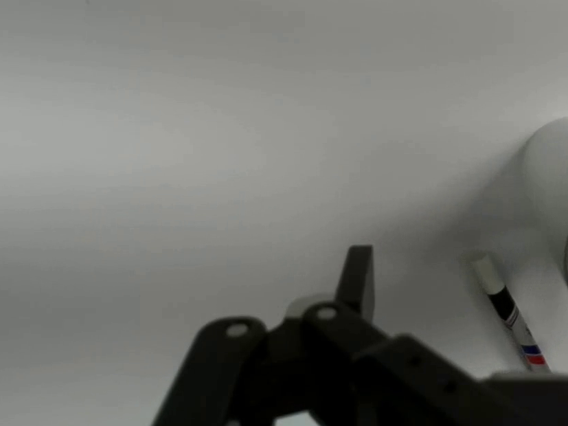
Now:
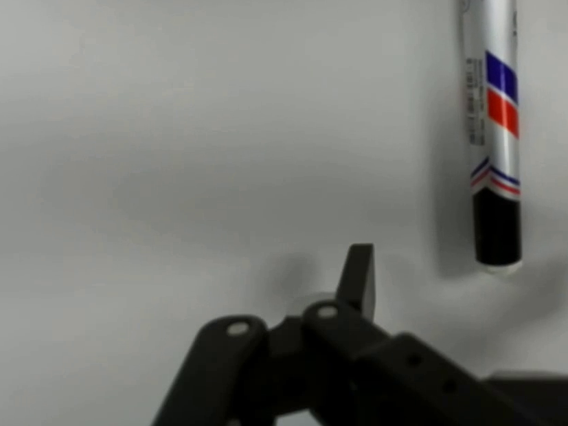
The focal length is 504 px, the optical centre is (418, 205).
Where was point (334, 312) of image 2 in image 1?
on the gripper
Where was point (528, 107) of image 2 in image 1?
[544, 340]
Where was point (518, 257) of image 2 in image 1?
hidden
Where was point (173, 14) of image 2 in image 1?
hidden
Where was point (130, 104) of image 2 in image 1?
hidden
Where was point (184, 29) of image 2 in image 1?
hidden
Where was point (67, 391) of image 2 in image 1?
out of view
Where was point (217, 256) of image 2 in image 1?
out of view
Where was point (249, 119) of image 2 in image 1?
hidden
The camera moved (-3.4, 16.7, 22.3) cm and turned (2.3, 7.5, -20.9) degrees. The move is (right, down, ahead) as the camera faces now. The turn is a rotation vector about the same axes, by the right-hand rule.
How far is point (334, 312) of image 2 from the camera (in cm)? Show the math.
Same point in image 1: it moves with the camera, so can't triangulate
Estimated depth ≈ 11.5 cm
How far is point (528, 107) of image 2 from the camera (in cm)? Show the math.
Same point in image 1: (544, 340)
Lens distortion: small
Without the rotation = (544, 340) rotated by (-2.3, -7.5, 20.9) degrees = (419, 383)
Shift in y = 383 - 107 = 276 px
Pixels from centre = 383 - 205 = 178 px
Depth = (focal length × move down - pixels from centre × move ahead) / shift = (504 × 16.7 - 178 × 22.3) / 276 = (8416.8 - 3969.4) / 276 = 4447.4 / 276 = 16.1 cm
